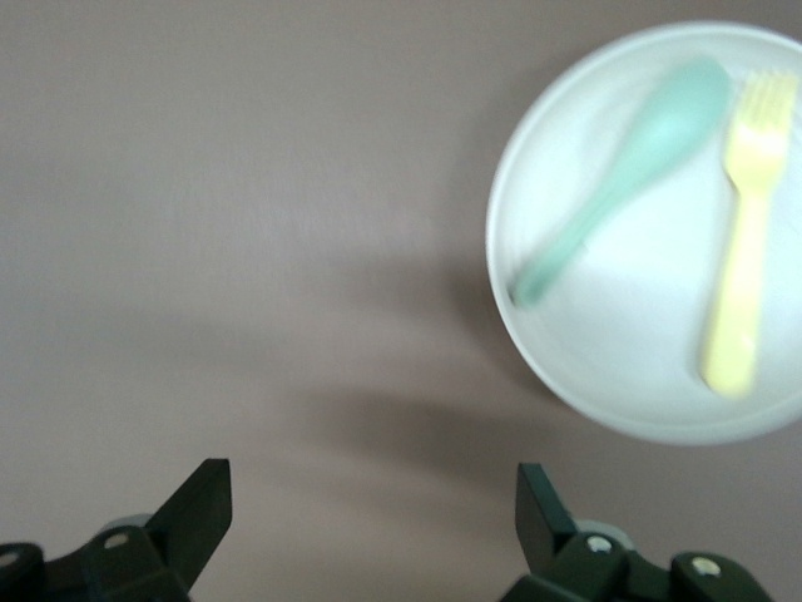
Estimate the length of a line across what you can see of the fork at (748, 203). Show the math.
Real span ~ 16.6 cm
Edges: (720, 394), (768, 73)
Span in pixels = sqrt((768 - 720)**2 + (394 - 73)**2) = 325 px
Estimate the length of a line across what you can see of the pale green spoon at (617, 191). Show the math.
Real span ~ 15.4 cm
Edges: (523, 307), (719, 66)
Span in pixels = sqrt((719 - 523)**2 + (307 - 66)**2) = 311 px
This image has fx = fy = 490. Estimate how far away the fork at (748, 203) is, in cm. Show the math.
Distance from the camera = focal length * real span / span in pixels = 490 * 16.6 / 325 = 25.0 cm
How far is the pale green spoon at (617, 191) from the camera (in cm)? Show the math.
Distance from the camera = focal length * real span / span in pixels = 490 * 15.4 / 311 = 24.3 cm
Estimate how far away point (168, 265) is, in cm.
27.9
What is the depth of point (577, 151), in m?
0.259
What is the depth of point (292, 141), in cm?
27.0
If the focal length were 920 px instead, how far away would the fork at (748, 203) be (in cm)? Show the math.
Distance from the camera = focal length * real span / span in pixels = 920 * 16.6 / 325 = 47.0 cm
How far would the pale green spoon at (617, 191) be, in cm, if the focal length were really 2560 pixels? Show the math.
Distance from the camera = focal length * real span / span in pixels = 2560 * 15.4 / 311 = 126.8 cm
